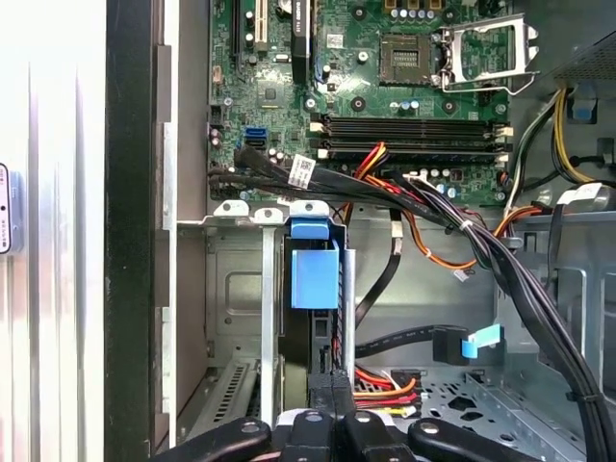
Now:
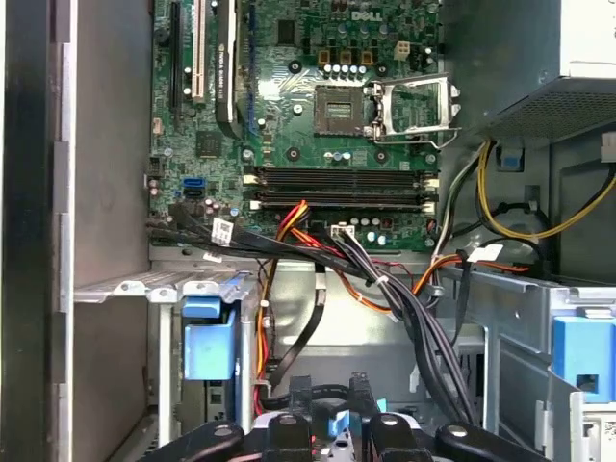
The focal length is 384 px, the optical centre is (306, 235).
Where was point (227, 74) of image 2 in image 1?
[305, 6]
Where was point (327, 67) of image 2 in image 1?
[394, 12]
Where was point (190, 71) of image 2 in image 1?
[252, 16]
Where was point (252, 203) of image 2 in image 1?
[320, 151]
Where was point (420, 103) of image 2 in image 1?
[489, 51]
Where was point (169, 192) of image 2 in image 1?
[230, 143]
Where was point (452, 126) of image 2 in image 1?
[529, 70]
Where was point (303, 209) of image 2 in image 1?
[382, 151]
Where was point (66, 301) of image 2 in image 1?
[169, 218]
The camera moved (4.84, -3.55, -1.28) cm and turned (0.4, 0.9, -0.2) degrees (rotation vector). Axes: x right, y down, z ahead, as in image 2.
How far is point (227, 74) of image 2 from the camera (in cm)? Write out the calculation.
Same point in image 1: (305, 6)
Lens distortion: small
Without the rotation = (305, 6) rotated by (-0.4, -0.9, 0.2) degrees = (300, 10)
Disparity in x = 300 - 227 = 73 px
Pixels from centre = 300 - 306 = -6 px
Depth = (focal length * move right - pixels from centre * move ahead) / disparity = (384 * 4.84 - (-6) * (-1.28)) / 73 = (1858.56 - 7.68) / 73 = 1850.88 / 73 = 25.4 cm
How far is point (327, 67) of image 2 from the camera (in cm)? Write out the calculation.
Same point in image 1: (394, 12)
Lens distortion: small
Without the rotation = (394, 12) rotated by (-0.4, -0.9, 0.2) degrees = (388, 17)
Disparity in x = 388 - 327 = 61 px
Pixels from centre = 388 - 306 = 82 px
Depth = (focal length * move right - pixels from centre * move ahead) / disparity = (384 * 4.84 - 82 * (-1.28)) / 61 = (1858.56 - (-104.96)) / 61 = 1963.52 / 61 = 32.2 cm
